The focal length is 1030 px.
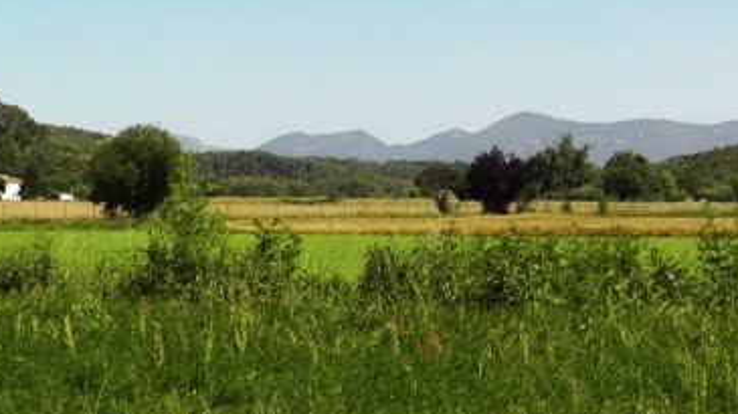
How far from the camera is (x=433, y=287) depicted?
1953 centimetres

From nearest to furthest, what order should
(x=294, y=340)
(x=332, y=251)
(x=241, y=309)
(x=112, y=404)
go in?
(x=112, y=404), (x=294, y=340), (x=241, y=309), (x=332, y=251)

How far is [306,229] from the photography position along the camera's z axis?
256ft

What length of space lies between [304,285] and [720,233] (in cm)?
808

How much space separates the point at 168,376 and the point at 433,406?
340 cm

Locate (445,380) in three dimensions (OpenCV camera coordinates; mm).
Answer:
(871, 1958, 11672)

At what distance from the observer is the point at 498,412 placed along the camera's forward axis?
10119mm

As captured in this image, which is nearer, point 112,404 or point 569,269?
point 112,404

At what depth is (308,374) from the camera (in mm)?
12005

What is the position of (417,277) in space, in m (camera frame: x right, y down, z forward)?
(0.94, 1.36, 19.90)

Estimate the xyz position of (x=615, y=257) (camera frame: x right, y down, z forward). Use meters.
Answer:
(4.62, 0.96, 19.06)

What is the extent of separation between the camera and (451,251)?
20.3 m

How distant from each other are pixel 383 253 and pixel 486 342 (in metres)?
7.43

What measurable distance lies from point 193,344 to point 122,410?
3616 mm

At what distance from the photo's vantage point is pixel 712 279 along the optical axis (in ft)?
58.3

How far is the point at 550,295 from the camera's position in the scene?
58.7 ft

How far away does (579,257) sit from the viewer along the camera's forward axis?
63.2 feet

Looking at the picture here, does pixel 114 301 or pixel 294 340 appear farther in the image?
pixel 114 301

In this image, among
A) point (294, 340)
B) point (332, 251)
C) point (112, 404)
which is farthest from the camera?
point (332, 251)

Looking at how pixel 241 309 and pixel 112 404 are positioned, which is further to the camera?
pixel 241 309

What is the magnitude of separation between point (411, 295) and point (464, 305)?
1582 mm

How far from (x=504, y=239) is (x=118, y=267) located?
8698 mm

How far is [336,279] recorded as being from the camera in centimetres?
2144
